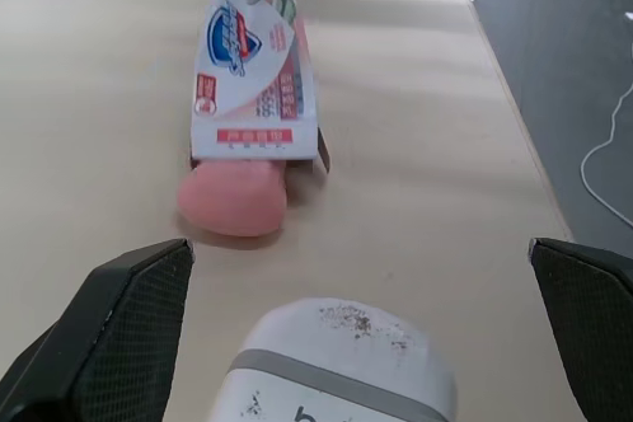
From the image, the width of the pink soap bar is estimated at 2 inches.
